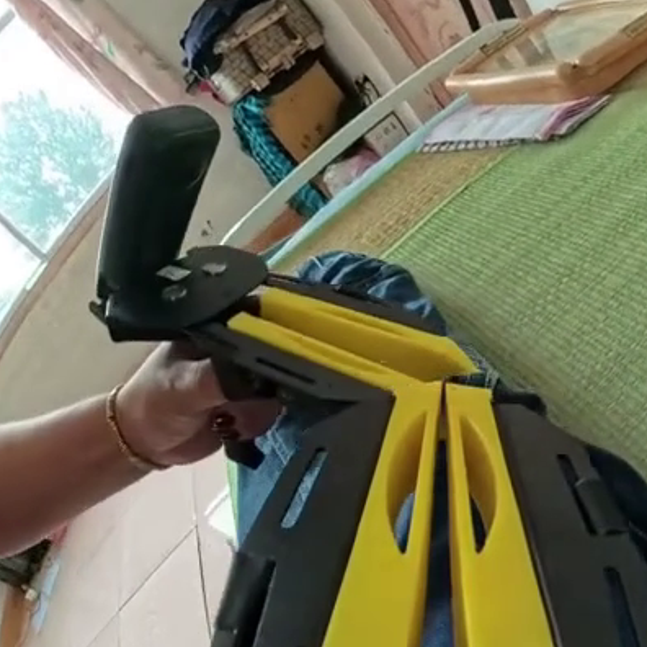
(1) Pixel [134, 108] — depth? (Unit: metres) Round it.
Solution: 3.05
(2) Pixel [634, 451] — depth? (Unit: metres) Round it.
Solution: 0.26
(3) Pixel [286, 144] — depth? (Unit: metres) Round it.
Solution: 2.63
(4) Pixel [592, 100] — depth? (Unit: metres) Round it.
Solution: 0.61
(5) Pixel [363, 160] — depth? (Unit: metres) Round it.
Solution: 2.50
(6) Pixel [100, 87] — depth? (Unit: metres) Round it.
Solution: 2.98
